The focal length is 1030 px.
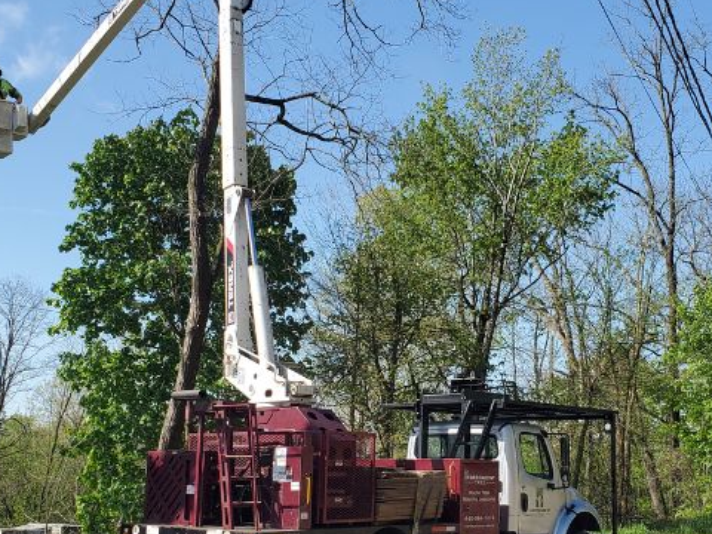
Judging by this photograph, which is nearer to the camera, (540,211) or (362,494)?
(362,494)

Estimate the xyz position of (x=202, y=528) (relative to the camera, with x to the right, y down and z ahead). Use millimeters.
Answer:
(-1562, 2679, 10535)

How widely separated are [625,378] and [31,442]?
3669cm

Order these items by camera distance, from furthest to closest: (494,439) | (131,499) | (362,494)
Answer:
(131,499), (494,439), (362,494)

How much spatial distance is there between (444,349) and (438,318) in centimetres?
93

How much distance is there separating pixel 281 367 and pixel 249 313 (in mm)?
897

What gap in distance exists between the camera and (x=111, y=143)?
29987 mm

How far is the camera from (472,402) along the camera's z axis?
42.7 feet

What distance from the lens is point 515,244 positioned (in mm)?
30063

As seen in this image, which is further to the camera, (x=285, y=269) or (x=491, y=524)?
(x=285, y=269)

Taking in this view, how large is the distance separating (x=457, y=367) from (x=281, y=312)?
5.56 m

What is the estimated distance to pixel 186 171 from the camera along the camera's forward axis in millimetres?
29817

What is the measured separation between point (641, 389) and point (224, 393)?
55.9ft

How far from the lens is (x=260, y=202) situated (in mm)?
15835

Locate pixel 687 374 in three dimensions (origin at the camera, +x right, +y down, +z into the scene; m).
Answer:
(10.58, 3.42, 32.10)

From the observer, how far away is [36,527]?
1156 inches

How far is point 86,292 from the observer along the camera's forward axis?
94.1ft

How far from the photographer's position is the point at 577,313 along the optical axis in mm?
38047

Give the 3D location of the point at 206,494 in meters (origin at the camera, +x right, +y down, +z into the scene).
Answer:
(-1.57, 2.41, 10.90)

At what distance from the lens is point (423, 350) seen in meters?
30.7

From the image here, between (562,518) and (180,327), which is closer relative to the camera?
(562,518)

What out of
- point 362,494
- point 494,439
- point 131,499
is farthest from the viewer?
point 131,499

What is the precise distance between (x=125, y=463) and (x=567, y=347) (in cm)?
1742
